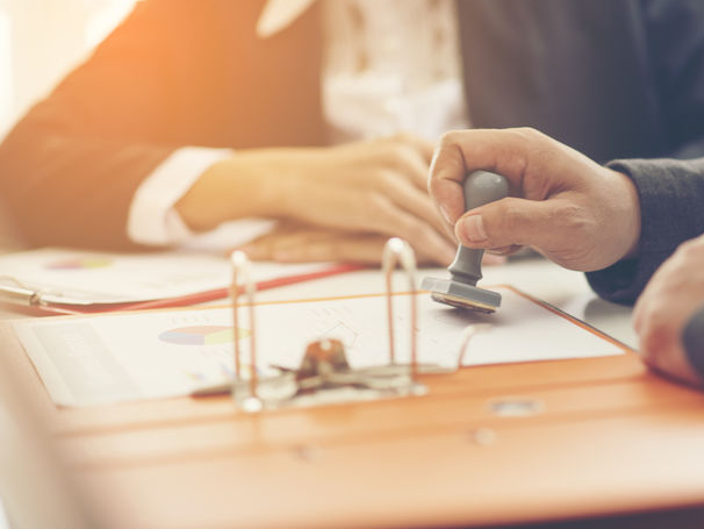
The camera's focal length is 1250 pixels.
Q1. what's the real distance the document on desk at (280, 343) to point (698, 288)
(Unit: millimeters) Number only.
A1. 199

Q2. Which is at less depth: point (643, 258) or point (320, 380)?
A2. point (320, 380)

Q3. Along the viewing direction, how far away is the document on desk at (280, 343), in millimeters? Number only.
A3. 591

Q4. What's the z-distance of point (698, 288) from the camera, in millimeters? Number only.
A4. 532

Q5. distance from camera to point (486, 172), in millimeters? Number only.
A5. 656

Q6. Point (486, 172) is how far from point (320, 380), in millimeters? Number only.
A6. 181

